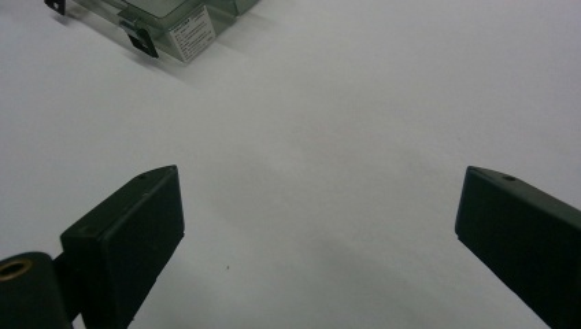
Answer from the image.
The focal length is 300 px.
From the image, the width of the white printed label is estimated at 1.3 inches.
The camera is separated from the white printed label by 8.6 inches.
